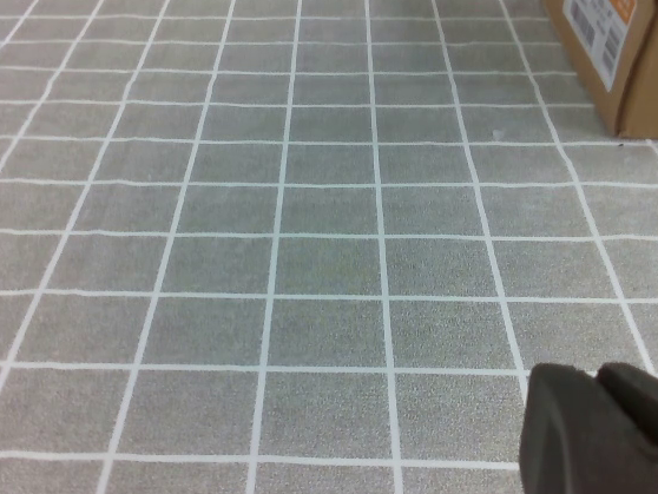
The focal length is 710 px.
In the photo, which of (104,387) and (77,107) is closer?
(104,387)

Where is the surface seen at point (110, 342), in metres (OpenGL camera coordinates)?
(-0.080, -0.035, -0.260)

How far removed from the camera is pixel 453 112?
37.1cm

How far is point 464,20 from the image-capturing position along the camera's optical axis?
44.3 cm

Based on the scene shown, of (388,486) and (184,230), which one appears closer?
(388,486)

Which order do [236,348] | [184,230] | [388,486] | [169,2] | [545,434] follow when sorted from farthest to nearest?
[169,2]
[184,230]
[236,348]
[388,486]
[545,434]

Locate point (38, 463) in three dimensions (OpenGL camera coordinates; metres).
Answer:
(-0.091, -0.068, -0.223)

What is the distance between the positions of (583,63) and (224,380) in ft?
0.848

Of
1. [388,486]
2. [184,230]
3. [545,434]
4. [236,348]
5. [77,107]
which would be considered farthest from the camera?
[77,107]

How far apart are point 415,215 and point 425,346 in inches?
2.87

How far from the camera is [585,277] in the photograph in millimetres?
288

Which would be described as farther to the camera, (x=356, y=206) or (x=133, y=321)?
(x=356, y=206)

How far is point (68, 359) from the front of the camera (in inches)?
9.99

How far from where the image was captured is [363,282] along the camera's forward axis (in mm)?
284

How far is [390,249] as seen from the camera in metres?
0.299

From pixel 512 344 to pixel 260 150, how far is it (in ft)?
0.512

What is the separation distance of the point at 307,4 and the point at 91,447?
326 mm

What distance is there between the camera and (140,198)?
12.63 inches

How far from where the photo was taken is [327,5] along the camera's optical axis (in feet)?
1.508

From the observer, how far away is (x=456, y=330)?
267mm

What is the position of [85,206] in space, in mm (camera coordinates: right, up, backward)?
(-108, 18, -316)

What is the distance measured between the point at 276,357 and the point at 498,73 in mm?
225

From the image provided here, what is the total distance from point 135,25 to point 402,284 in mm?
264
